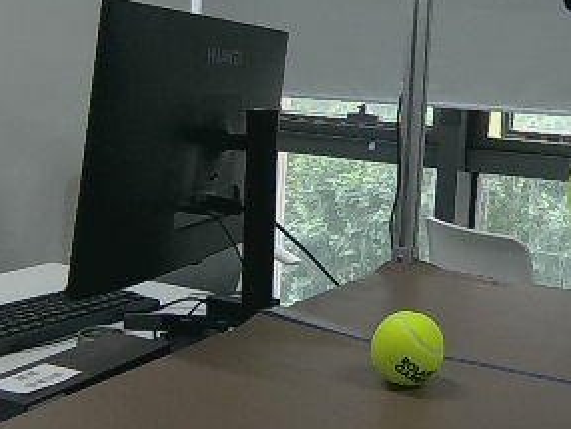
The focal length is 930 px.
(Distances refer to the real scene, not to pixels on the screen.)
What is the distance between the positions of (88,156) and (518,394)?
47.7 centimetres

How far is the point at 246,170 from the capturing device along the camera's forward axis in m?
1.176

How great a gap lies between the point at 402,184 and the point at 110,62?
544 millimetres

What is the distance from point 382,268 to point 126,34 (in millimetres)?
542

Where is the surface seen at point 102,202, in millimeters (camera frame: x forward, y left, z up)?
(988, 188, 14)

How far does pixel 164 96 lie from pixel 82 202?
17.5 centimetres

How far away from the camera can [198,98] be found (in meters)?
1.151

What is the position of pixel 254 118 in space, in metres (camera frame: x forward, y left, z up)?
(1.160, 0.039, 0.120)

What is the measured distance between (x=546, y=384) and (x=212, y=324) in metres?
0.471

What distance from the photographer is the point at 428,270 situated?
4.428 feet

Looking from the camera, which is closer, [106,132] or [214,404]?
[214,404]

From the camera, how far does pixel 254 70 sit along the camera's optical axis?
1297 millimetres

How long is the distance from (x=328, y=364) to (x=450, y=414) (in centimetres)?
15.6

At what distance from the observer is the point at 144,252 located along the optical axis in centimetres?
108.6

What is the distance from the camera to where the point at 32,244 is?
7.959ft

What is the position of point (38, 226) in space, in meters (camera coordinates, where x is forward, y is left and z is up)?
(2.436, 0.619, -0.026)

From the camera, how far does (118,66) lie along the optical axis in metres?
0.970

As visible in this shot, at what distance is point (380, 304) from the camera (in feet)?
3.768

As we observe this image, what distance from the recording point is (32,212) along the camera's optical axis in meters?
2.407
